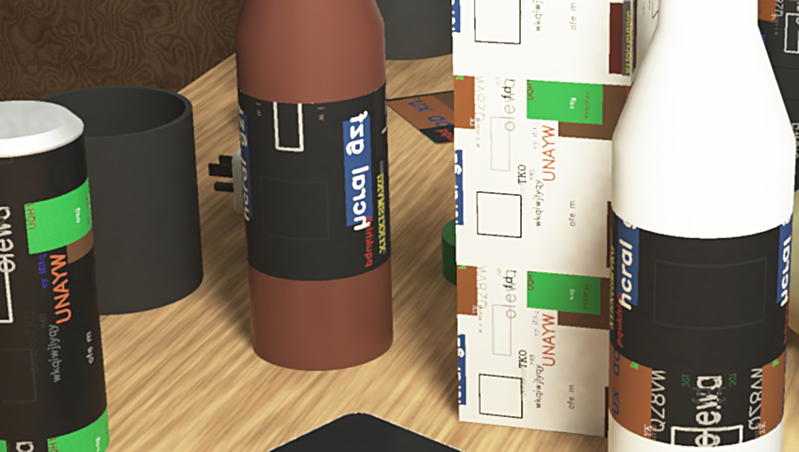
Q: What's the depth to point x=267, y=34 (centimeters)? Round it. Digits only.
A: 80
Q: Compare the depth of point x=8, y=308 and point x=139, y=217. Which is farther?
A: point x=139, y=217
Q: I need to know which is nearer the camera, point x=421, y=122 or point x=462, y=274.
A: point x=462, y=274
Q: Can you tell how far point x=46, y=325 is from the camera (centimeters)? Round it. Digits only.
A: 73
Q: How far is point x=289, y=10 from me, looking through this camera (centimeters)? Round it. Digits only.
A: 79
